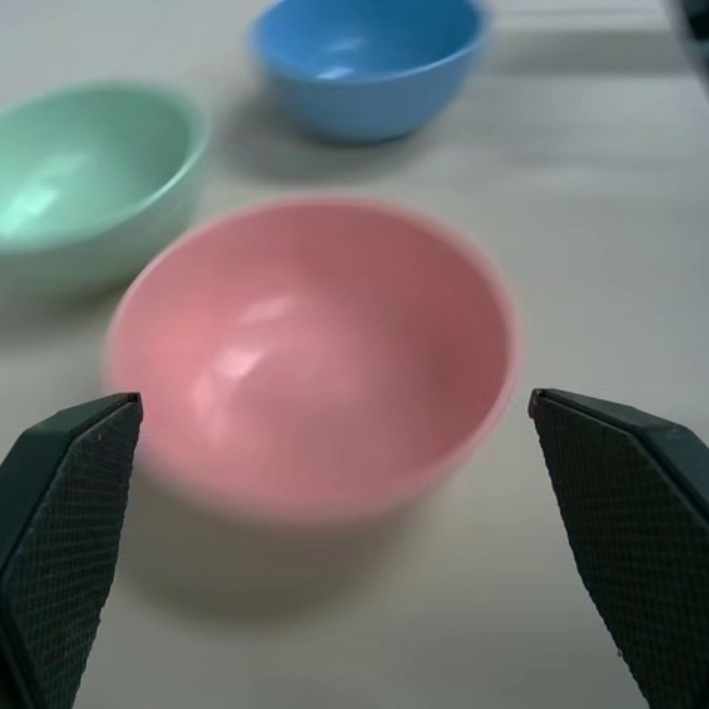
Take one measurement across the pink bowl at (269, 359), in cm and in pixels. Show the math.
Real span ≈ 13.4 cm
Endpoints: (106, 359), (514, 359)
Span in pixels = 514 − 106 = 408 px
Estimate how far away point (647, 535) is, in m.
0.071
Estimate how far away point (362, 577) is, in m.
0.191
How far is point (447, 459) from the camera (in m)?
0.166
